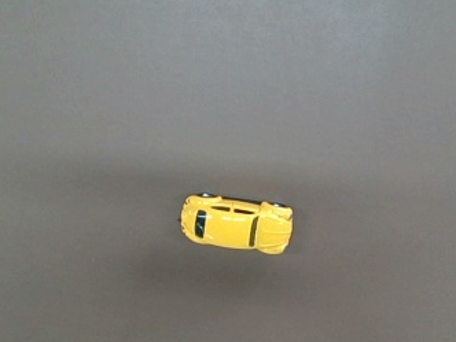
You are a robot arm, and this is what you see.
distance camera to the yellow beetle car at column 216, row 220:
48.7 centimeters
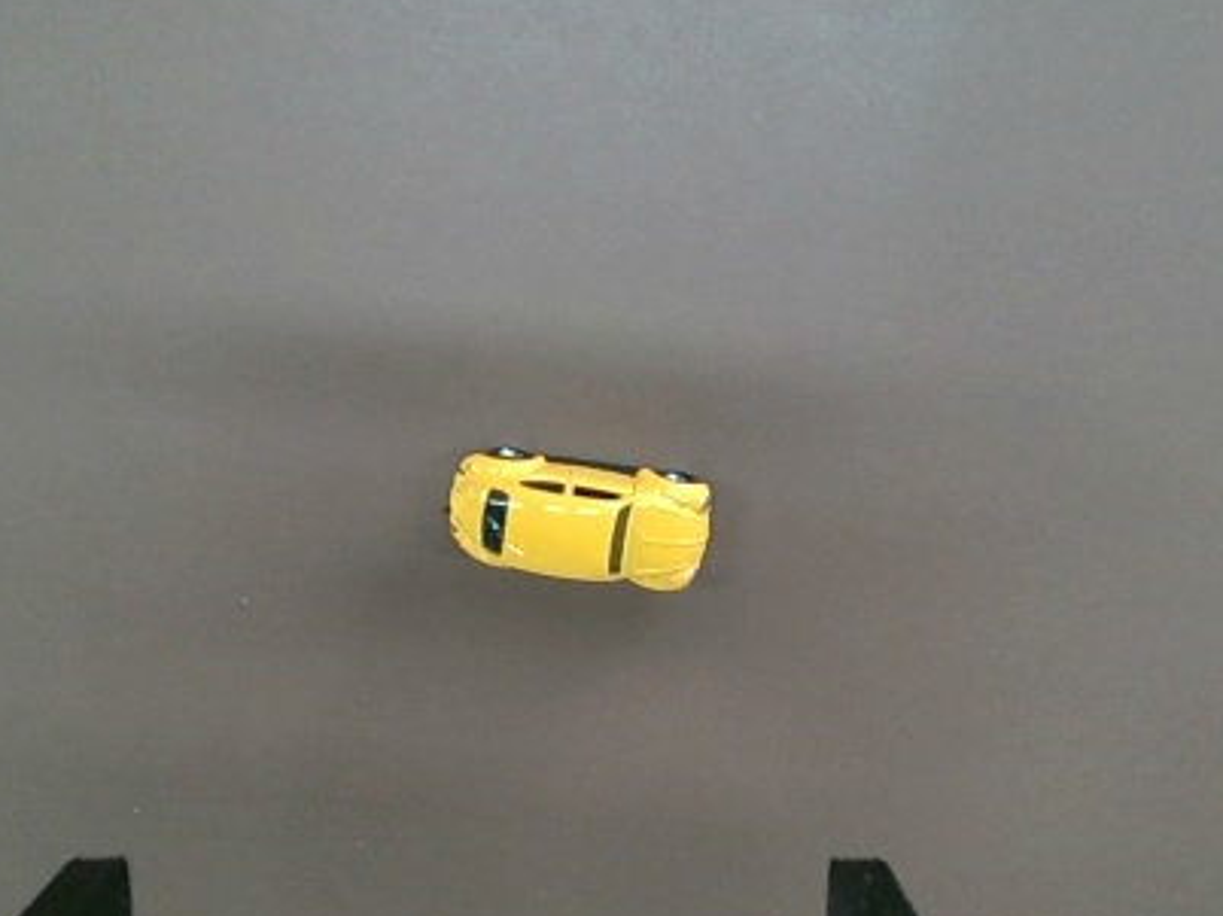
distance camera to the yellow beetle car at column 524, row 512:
46.1 centimeters
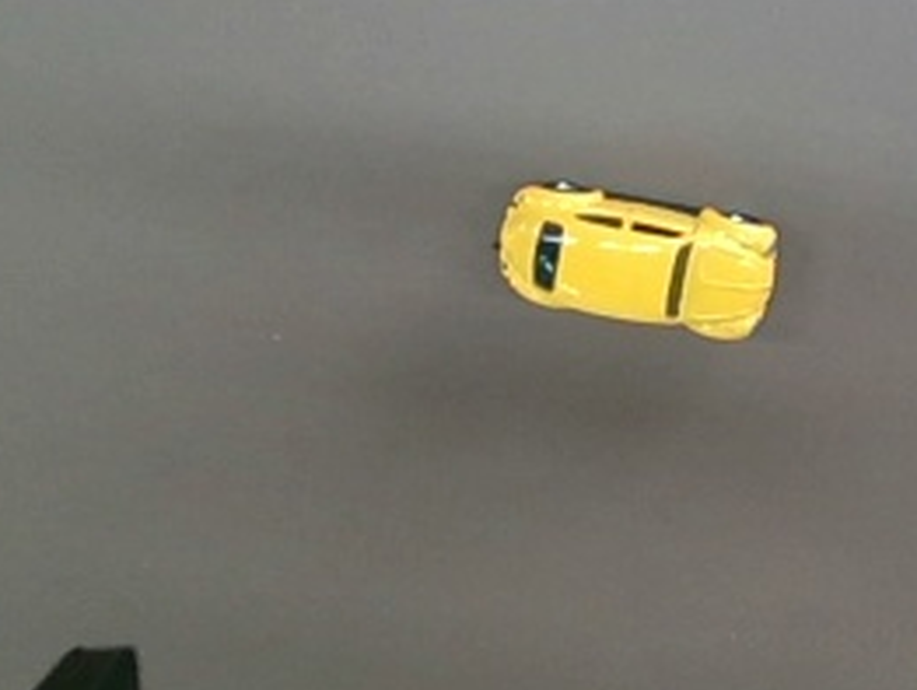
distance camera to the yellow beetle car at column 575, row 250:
50.2 centimeters
